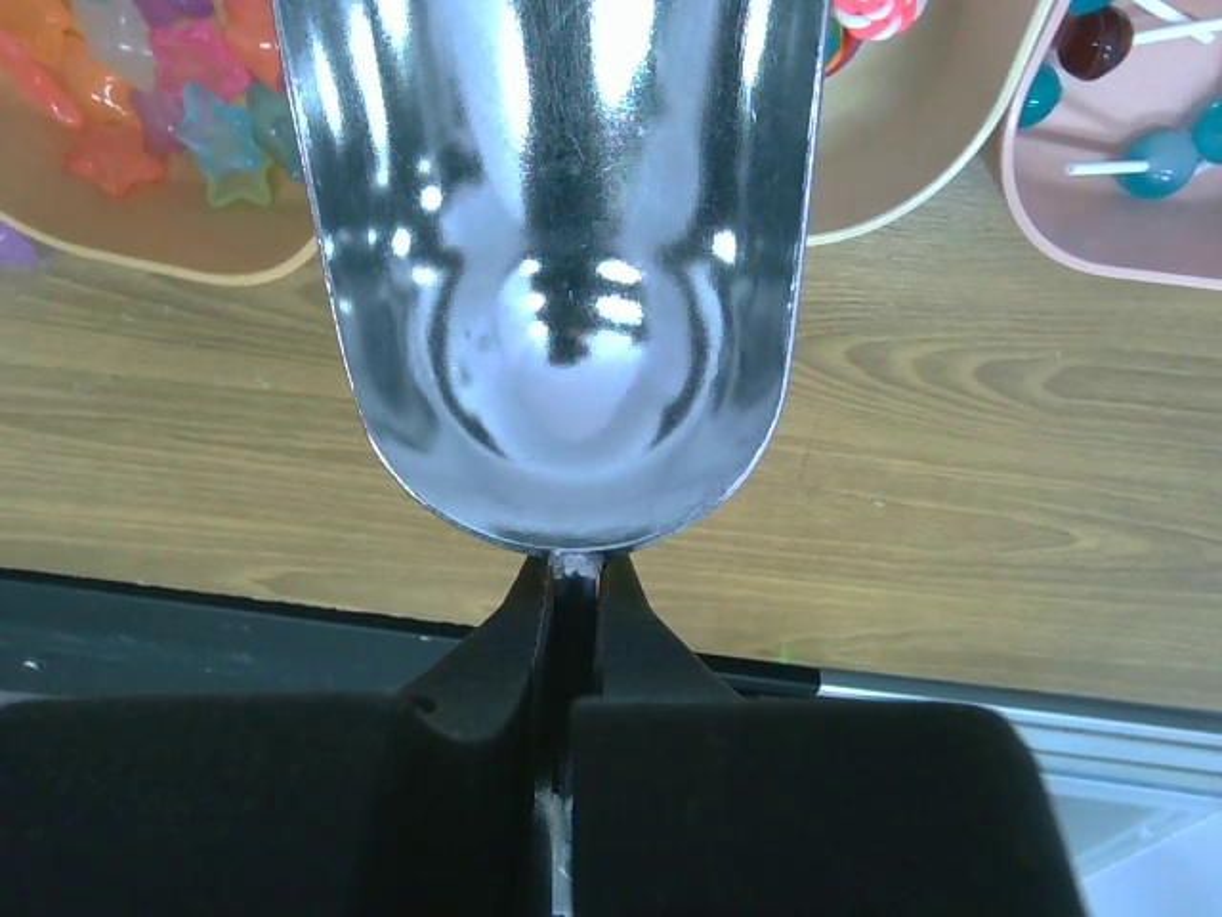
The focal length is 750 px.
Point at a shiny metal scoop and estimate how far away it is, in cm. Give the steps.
Position in the image: (558, 186)
Edge pixels: (327, 276), (799, 276)
Apparent size = 799 - 327 = 472 px
True size ≈ 6.0 cm
Depth = focal length · true size / apparent size = 750 · 6.0 / 472 = 9.5 cm
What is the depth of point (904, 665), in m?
0.37
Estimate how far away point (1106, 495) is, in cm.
27.4
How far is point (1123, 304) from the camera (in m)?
0.22
